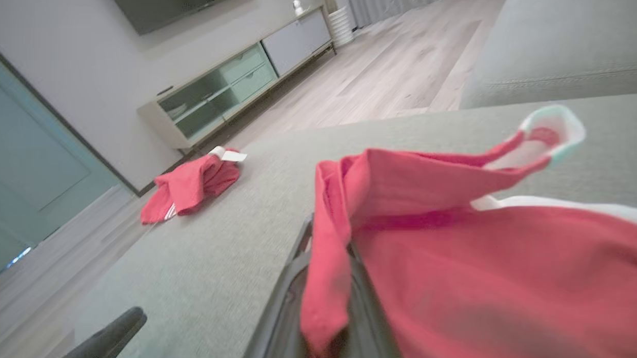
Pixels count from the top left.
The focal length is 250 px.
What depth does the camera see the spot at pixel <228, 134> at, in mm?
Roughly 2222 mm from the viewpoint.
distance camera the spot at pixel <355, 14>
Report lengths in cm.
Around 358.5 cm.
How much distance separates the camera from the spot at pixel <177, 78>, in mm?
2051 mm or so.
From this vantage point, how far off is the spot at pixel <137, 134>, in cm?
188.3 cm.
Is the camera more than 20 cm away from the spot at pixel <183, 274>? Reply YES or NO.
YES
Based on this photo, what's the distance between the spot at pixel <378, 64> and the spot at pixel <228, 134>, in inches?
~52.9 in
